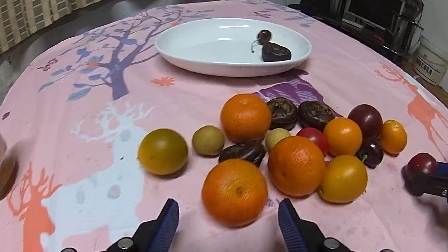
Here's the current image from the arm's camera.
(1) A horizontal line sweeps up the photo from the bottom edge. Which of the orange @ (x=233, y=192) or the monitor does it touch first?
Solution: the orange
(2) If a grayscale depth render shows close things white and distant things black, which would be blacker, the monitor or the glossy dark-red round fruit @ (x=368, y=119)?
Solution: the monitor
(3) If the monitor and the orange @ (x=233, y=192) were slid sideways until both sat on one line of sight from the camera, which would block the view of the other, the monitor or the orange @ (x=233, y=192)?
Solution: the orange
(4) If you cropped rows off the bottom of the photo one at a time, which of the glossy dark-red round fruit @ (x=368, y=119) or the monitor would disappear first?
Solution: the glossy dark-red round fruit
